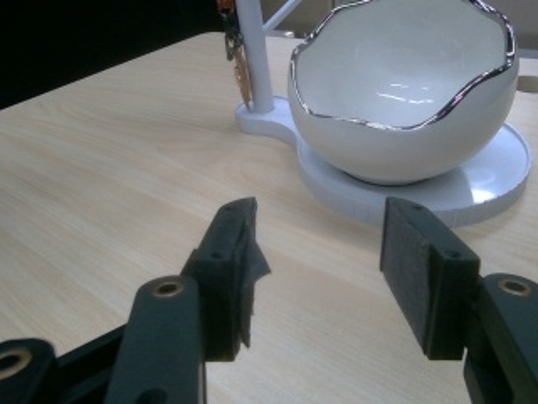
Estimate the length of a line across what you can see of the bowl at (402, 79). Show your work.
True size ~ 12.3 cm
Edge pixels: (288, 92), (513, 92)
Size in pixels = 513 - 288 = 225 px
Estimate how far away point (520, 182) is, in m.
0.232
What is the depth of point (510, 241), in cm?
21.2
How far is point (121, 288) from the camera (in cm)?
21.1
